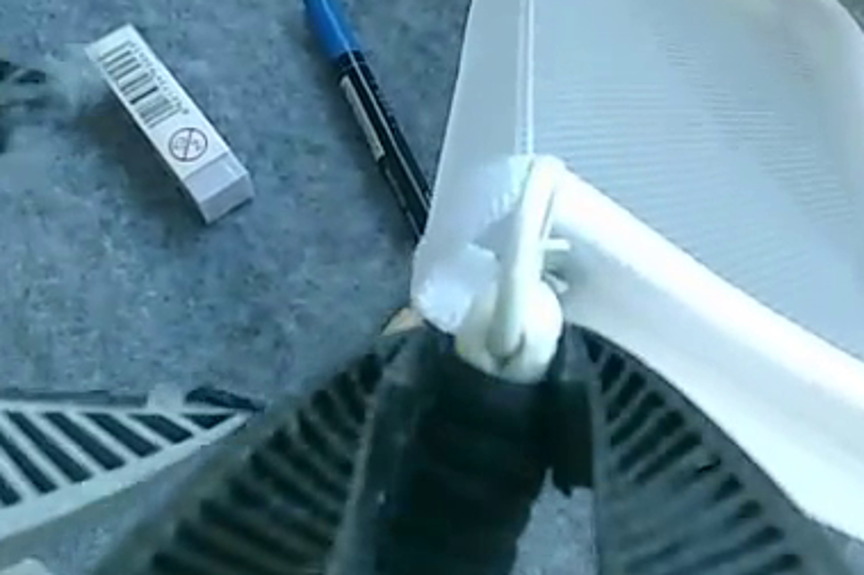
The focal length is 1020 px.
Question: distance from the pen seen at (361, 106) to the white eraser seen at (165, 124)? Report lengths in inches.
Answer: 2.2in.

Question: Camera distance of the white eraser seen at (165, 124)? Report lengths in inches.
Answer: 11.5in.

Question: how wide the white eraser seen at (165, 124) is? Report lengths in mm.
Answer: 16mm.

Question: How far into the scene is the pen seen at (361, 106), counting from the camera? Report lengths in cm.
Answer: 30.5cm.

